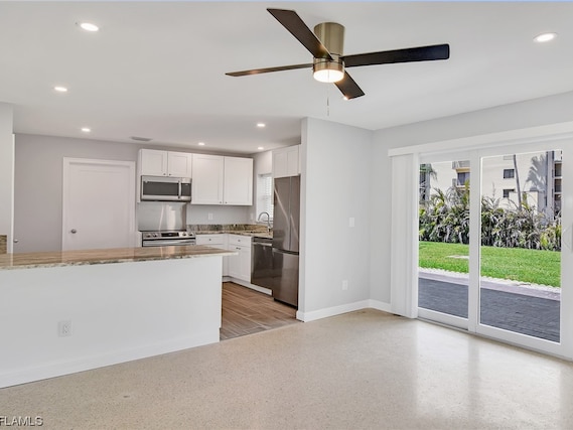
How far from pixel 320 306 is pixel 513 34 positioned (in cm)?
337

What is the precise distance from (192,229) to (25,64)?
430 centimetres

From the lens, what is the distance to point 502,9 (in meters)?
1.99

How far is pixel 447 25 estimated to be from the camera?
218cm

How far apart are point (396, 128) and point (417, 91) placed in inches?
57.3

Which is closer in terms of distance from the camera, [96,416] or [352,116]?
[96,416]

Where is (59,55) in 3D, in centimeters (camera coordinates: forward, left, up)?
(281, 168, 118)

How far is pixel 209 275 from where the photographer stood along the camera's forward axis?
376 cm

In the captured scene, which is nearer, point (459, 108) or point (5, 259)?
point (5, 259)

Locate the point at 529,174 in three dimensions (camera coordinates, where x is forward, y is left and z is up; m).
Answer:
(3.62, -2.42, 0.40)

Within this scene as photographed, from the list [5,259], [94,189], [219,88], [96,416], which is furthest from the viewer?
[94,189]

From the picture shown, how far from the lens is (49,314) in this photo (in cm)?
297

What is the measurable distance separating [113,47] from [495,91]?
3.17 meters

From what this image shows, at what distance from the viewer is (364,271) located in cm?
504

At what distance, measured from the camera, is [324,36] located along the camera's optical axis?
223 cm

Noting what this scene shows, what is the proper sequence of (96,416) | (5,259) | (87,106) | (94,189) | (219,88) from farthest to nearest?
(94,189) → (87,106) → (219,88) → (5,259) → (96,416)

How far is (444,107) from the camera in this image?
3839mm

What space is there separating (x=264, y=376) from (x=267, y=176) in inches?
184

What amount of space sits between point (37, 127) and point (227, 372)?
176 inches

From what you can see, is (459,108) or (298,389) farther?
(459,108)

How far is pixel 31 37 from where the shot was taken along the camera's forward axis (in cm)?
251

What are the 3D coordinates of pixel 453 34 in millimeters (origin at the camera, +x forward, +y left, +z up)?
(2284, -1045, 1126)

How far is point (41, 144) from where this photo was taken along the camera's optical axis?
5807 mm
